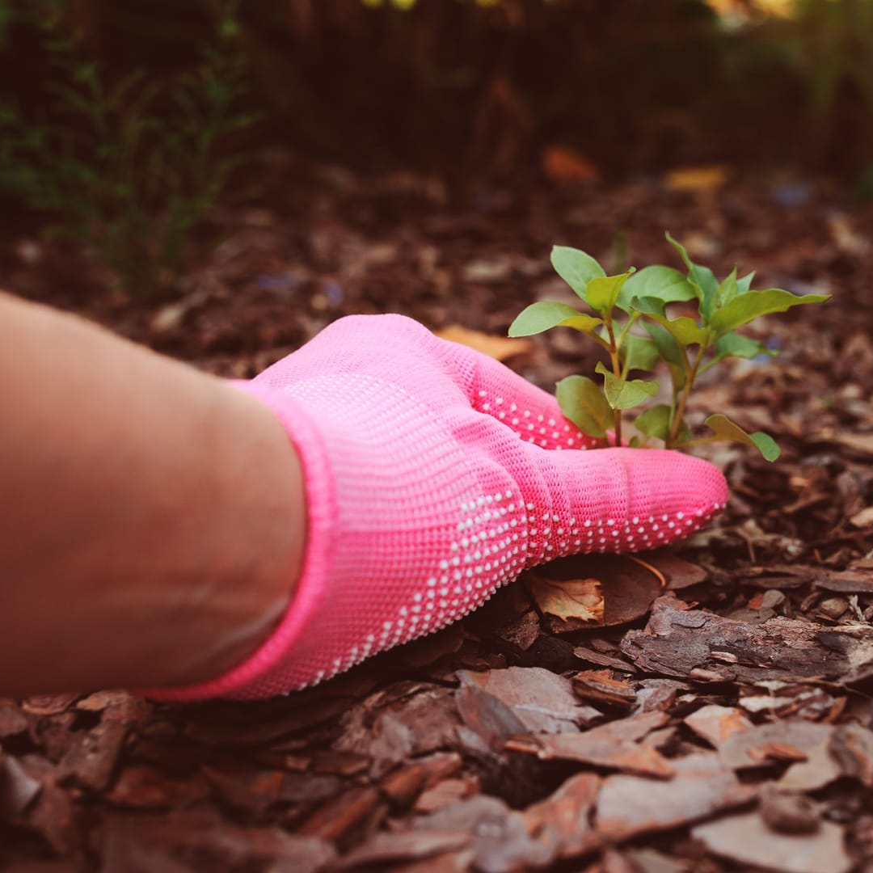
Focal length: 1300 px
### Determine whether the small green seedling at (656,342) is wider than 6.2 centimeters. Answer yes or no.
Yes

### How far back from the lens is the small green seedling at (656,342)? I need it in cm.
40.4 centimeters

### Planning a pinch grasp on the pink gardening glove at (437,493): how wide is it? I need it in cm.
8.7 centimeters

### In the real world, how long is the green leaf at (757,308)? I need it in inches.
1.4 inches

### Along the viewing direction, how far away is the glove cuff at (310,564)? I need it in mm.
323 millimeters

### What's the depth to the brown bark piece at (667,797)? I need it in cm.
31.7 centimeters

